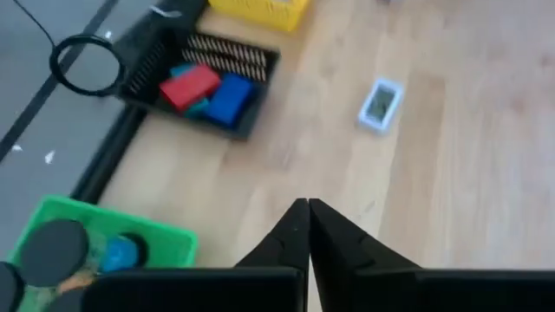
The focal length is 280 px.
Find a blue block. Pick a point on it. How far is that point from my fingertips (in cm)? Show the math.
Where the fingertips would meet: pixel (305, 208), depth ≈ 11.0 cm
Blue block: pixel (227, 98), depth ≈ 32.7 cm
Forward = object depth - fingertip depth = 32.7 - 11.0 = 21.7 cm
Right of the fingertips ≈ -7.1 cm
Down from the fingertips ≈ -9.0 cm
Total distance = √(forward² + right² + down²) = √(21.7² + (-7.1)² + (-9.0)²) = 24.5 cm
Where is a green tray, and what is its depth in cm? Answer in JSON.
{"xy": [87, 251], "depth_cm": 19.8}
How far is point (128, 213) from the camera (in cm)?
30.1
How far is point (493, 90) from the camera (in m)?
0.340
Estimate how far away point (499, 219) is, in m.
0.287
